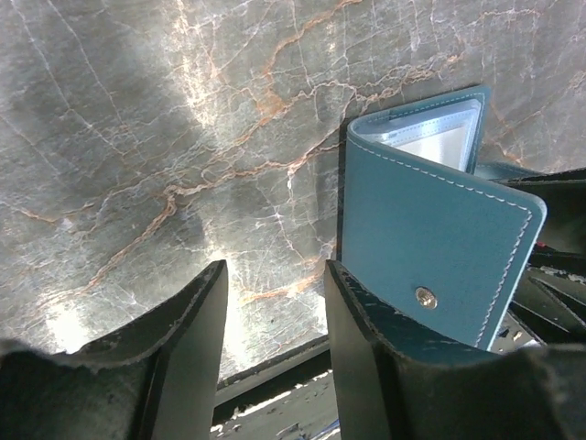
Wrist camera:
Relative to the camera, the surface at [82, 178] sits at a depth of 12 centimeters.
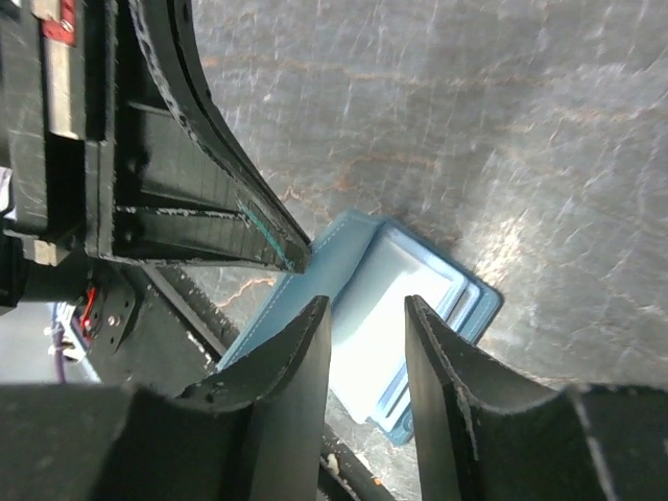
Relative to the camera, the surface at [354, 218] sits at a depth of 23 centimeters.
